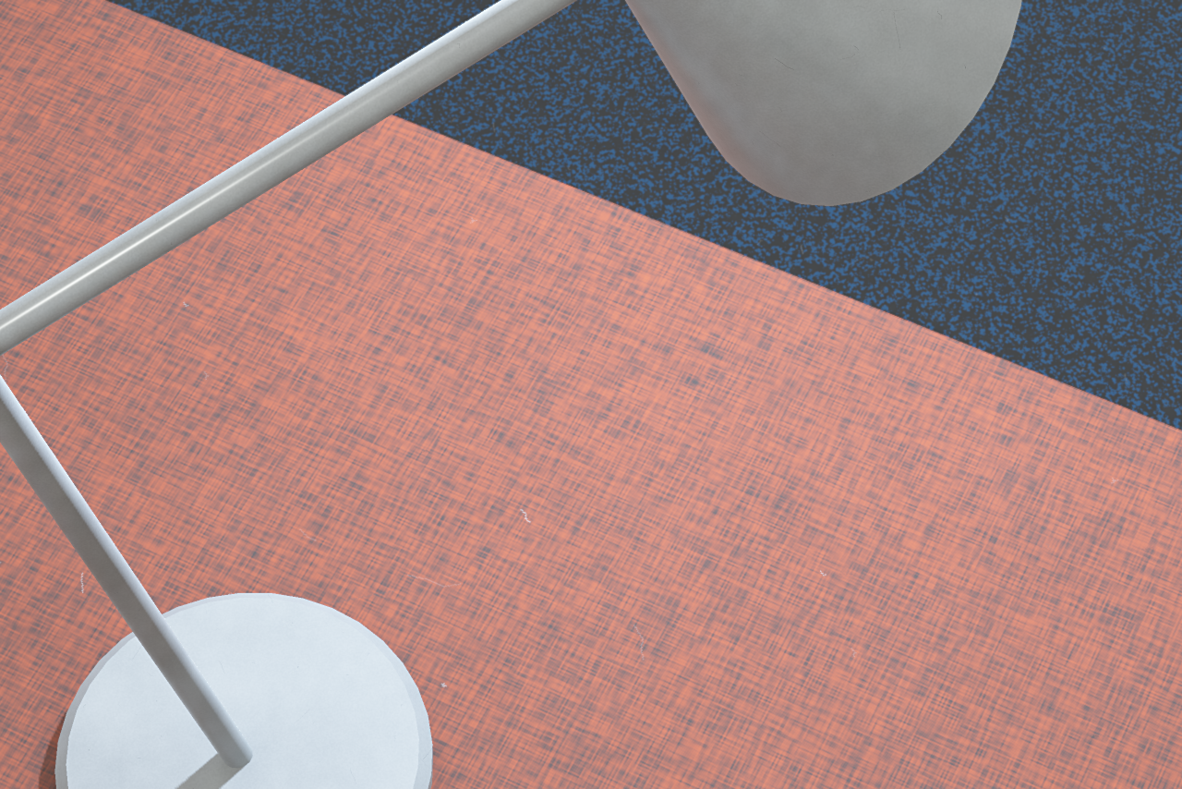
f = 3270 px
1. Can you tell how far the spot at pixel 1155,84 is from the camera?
2.41 meters or so.
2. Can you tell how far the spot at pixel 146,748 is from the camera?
1.27 meters or so.
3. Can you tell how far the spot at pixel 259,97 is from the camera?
1.46 meters or so.
